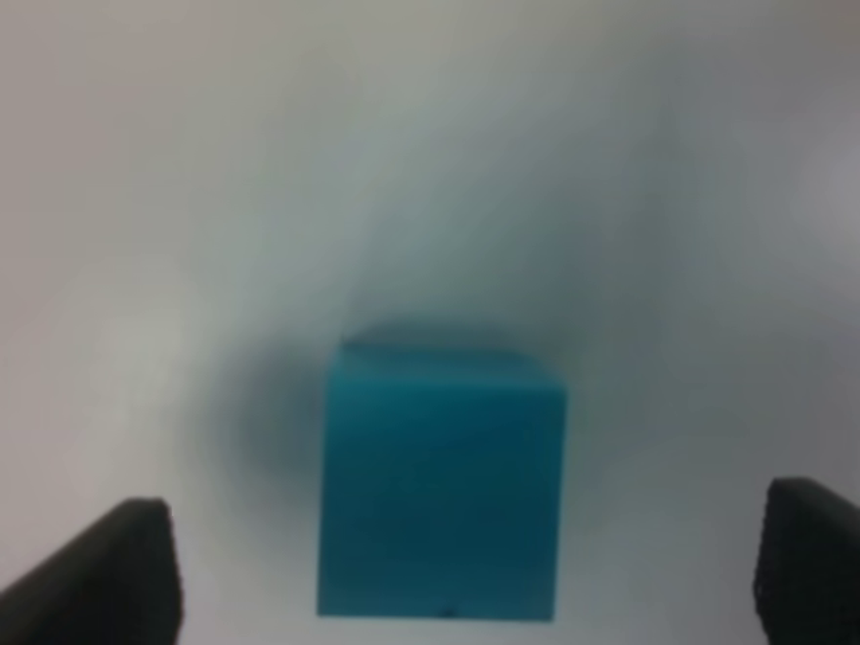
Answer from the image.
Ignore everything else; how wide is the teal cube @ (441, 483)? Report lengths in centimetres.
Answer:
~3.7 cm.
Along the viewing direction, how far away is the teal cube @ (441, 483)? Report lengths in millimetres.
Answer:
~124 mm.
